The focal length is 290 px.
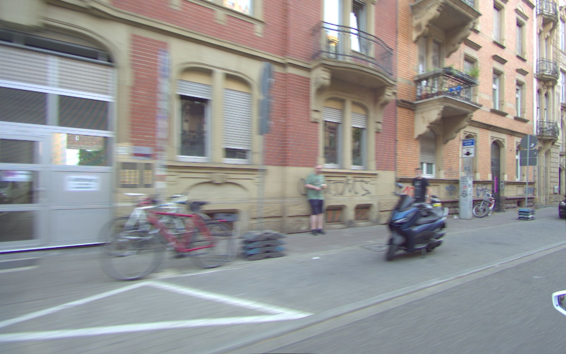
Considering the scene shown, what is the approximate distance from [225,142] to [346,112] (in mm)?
4002

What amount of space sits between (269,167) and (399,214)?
11.6 ft

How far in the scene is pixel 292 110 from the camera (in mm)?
7814

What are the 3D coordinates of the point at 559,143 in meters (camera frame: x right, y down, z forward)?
(19.93, -2.45, 21.05)

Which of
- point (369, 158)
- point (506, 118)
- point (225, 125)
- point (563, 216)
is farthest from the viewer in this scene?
point (506, 118)

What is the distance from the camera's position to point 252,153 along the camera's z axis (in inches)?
288

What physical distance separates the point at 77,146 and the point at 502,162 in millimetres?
18329

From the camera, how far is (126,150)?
5.77 meters

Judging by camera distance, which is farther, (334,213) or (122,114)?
(334,213)

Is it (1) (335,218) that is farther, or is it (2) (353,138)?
(2) (353,138)

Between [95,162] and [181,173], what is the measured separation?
160cm

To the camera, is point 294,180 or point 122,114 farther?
point 294,180

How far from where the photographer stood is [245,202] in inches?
277

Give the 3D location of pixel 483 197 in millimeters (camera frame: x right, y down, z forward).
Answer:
(8674, 770, 12699)

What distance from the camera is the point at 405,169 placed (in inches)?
417

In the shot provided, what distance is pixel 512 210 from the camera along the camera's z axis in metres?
14.7

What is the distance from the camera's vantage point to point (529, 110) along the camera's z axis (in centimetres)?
1746

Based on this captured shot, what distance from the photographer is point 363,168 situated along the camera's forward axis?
9.48 meters

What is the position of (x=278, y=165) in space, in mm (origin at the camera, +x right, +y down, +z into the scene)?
(-186, -351, 7817)

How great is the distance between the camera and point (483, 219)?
35.9 feet

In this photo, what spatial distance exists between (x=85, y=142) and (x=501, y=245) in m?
9.28

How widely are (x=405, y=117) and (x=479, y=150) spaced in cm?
608

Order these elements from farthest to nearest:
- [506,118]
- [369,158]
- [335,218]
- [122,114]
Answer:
[506,118], [369,158], [335,218], [122,114]
